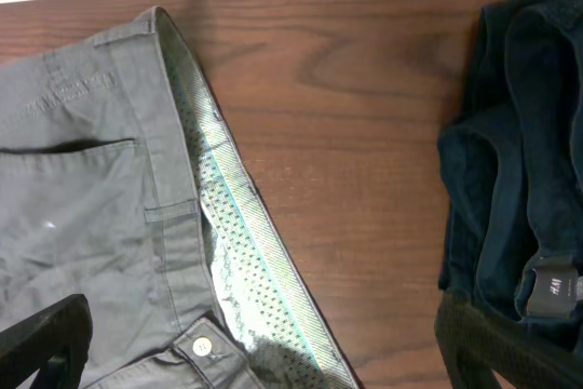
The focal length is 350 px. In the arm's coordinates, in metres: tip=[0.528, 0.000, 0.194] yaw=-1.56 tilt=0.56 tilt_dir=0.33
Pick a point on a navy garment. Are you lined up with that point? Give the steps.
Navy garment: pixel (524, 144)
Spot straight below the gripper: (308, 259)
Offset right in the image ≈ 0.136 m
Offset up in the image ≈ 0.078 m
Image right, in the arm's axes = (cos(yaw), sin(yaw)) = (cos(-1.56), sin(-1.56)) = (0.011, -1.000)
Image up, in the arm's axes = (-sin(yaw), cos(yaw)) = (1.000, 0.011)
Move = offset right * image right + offset up * image up = 0.136 * (0.011, -1.000) + 0.078 * (1.000, 0.011) = (0.079, -0.135) m
Goal = tip + move = (0.528, 0.000) + (0.079, -0.135) = (0.607, -0.135) m
Length of the move = sqrt(0.079^2 + (-0.135)^2) = 0.156 m
Lined up (within 0.02 m)? 0.156 >= 0.02, so no
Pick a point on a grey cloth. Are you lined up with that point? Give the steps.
Grey cloth: pixel (60, 212)
Spot straight below the gripper: (308, 259)
Offset right in the image ≈ -0.225 m
Offset up in the image ≈ 0.039 m
Image right, in the arm's axes = (cos(yaw), sin(yaw)) = (cos(-1.56), sin(-1.56)) = (0.011, -1.000)
Image up, in the arm's axes = (-sin(yaw), cos(yaw)) = (1.000, 0.011)
Move = offset right * image right + offset up * image up = -0.225 * (0.011, -1.000) + 0.039 * (1.000, 0.011) = (0.037, 0.225) m
Goal = tip + move = (0.528, 0.000) + (0.037, 0.225) = (0.565, 0.225) m
Length of the move = sqrt(0.037^2 + 0.225^2) = 0.228 m
Lined up (within 0.02 m)? 0.228 >= 0.02, so no
